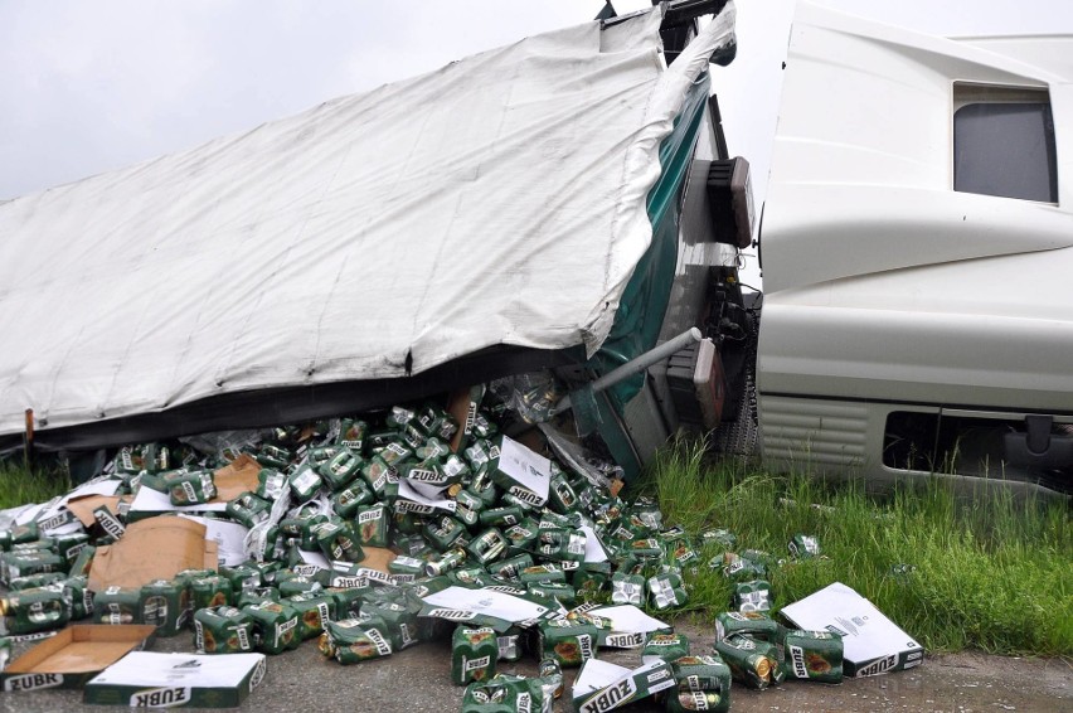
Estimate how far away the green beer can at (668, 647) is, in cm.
297.5
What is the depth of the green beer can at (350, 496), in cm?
406.6
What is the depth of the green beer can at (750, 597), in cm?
360.5
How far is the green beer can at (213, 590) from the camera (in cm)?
343.0
